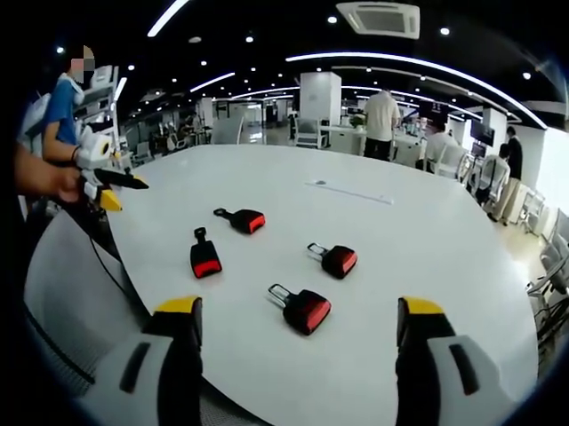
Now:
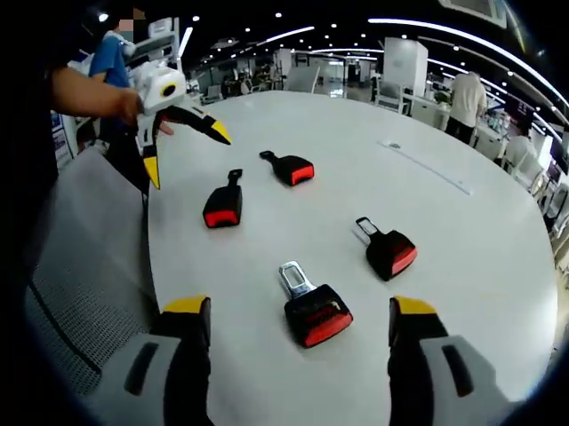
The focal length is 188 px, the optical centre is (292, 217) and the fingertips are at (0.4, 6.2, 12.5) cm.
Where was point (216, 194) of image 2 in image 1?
[194, 250]
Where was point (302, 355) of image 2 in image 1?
[306, 339]
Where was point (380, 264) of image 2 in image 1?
[334, 269]
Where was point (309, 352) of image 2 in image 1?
[310, 336]
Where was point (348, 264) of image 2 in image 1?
[311, 276]
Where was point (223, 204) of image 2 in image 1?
[206, 256]
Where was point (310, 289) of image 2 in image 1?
[295, 295]
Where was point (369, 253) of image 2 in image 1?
[324, 265]
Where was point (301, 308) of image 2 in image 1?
[295, 306]
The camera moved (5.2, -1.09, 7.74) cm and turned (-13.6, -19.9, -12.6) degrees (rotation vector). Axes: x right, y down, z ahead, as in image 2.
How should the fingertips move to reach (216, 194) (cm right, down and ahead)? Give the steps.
Match in image 1: (194, 250)
Lens distortion: too large to triangulate
Depth ≈ 26.5 cm
Right of the camera ≈ -11.4 cm
Down from the camera ≈ -3.4 cm
Offset = (right, down, depth) − fingertips = (-11.4, -3.4, 26.5) − (0.4, 6.2, 12.5) = (-11.8, -9.6, 14.0) cm
Would the fingertips close on that exact spot? no
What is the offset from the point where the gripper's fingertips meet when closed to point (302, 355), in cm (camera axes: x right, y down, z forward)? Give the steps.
Match in image 1: (306, 339)
Lens distortion: large, but it has little effect on this depth
Without the rotation = (306, 339) rotated by (13.6, 19.9, 12.6) degrees = (348, 295)
Parallax in y = 295 − 355 = -60 px
Pixels from centre = 295 − 217 = 78 px
Depth = (focal length × move down − pixels from centre × move ahead) / parallax = (188 × (-1.09) − 78 × 7.74) / (-60) = (-204.92 − 603.72) / (-60) = -808.64 / (-60) = 13.5 cm
Right of the camera ≈ 1.0 cm
Down from the camera ≈ 12.4 cm
Offset = (right, down, depth) − fingertips = (1.0, 12.4, 13.5) − (0.4, 6.2, 12.5) = (0.6, 6.2, 1.0) cm
Would the fingertips close on that exact spot? no
